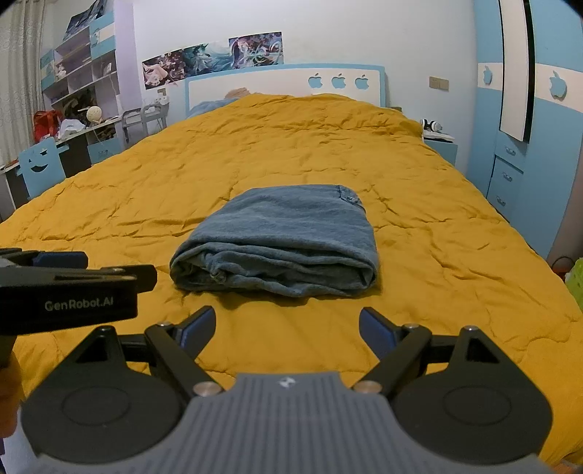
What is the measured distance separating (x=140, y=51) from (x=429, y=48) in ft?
8.090

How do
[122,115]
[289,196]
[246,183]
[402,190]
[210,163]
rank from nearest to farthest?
[289,196] < [402,190] < [246,183] < [210,163] < [122,115]

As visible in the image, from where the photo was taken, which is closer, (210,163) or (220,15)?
(210,163)

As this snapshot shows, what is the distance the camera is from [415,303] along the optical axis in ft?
0.888

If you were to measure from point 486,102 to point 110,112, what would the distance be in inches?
126.51

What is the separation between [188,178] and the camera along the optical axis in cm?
80.5

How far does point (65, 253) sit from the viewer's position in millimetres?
164

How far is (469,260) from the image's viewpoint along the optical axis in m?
0.350

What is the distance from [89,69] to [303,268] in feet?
9.465

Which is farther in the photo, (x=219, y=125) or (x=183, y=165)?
(x=219, y=125)

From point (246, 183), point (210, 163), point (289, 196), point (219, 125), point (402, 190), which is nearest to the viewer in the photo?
point (289, 196)

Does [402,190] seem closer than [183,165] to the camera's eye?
Yes

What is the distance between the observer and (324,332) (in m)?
0.250

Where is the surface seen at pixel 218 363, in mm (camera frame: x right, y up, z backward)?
(-62, -103, -220)

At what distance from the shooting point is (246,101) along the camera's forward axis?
157.1 cm

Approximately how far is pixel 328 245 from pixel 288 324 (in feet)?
0.299

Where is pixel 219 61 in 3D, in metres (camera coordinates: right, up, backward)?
(-0.561, 1.487, -1.782)

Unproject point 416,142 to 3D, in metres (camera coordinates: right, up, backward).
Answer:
(0.586, 0.479, -1.102)

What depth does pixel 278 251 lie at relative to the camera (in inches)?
11.50

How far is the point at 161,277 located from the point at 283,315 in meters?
0.196

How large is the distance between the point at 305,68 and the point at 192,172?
144.9cm

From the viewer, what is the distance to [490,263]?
1.118ft

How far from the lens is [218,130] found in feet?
4.440
